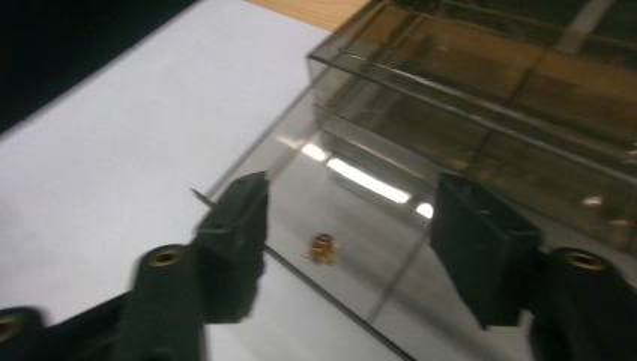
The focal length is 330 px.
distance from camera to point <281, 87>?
Its depth is about 29.5 centimeters.
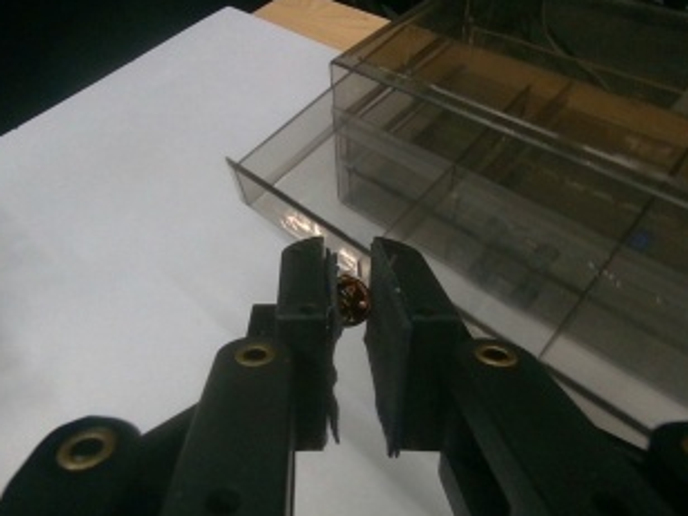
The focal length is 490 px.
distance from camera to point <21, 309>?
Its depth is about 28.9 centimeters.
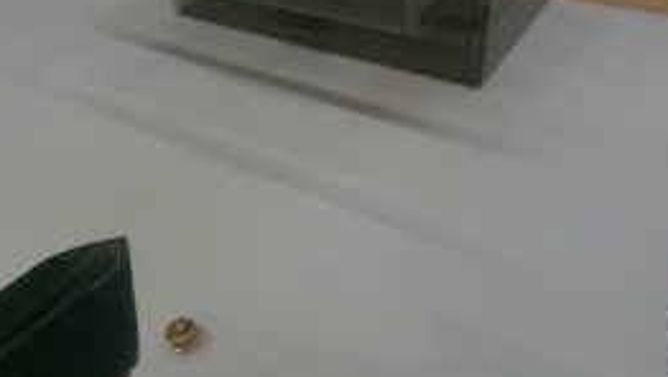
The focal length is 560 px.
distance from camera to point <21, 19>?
Its depth is about 43.6 centimeters.
